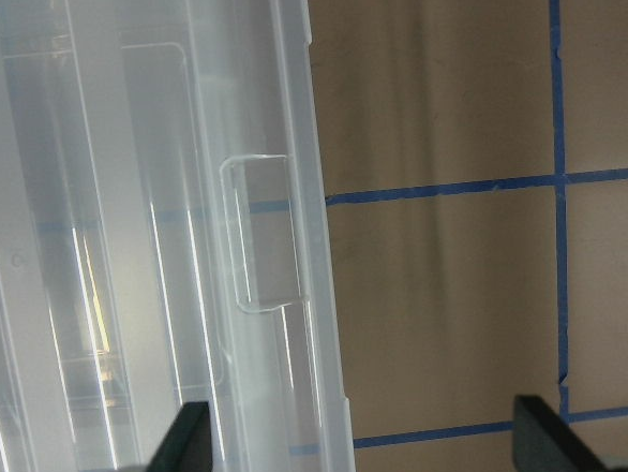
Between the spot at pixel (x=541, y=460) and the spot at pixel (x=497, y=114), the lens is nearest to the spot at pixel (x=541, y=460).
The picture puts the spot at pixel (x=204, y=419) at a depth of 14.0 cm.
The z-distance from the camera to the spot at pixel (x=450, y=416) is 49.3 cm.
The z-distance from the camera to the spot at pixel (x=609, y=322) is 48.3 cm.
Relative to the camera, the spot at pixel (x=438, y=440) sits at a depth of 49.6 cm.
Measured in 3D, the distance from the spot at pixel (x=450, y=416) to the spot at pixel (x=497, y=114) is 29.4 cm.
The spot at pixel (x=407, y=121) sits 44.6 cm from the camera.
